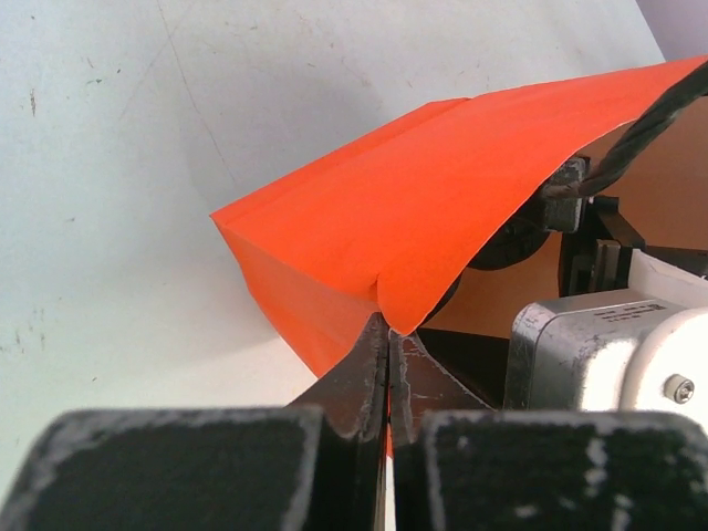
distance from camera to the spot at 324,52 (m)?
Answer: 0.48
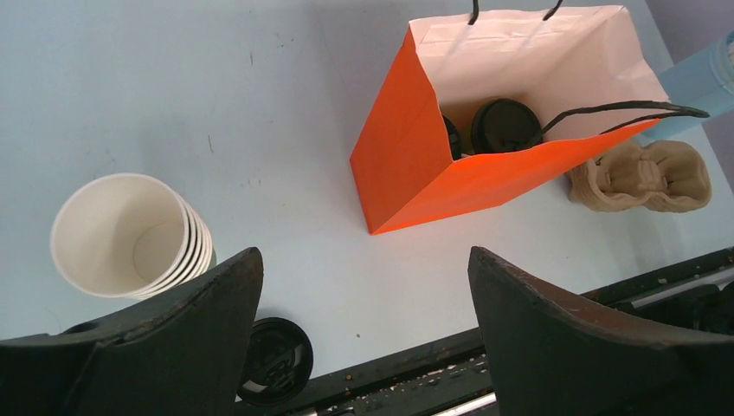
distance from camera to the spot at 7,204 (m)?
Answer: 0.41
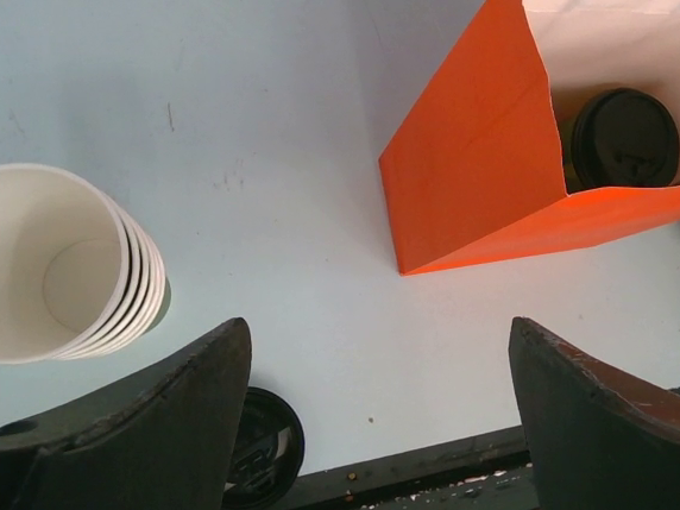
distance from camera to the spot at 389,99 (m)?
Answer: 0.48
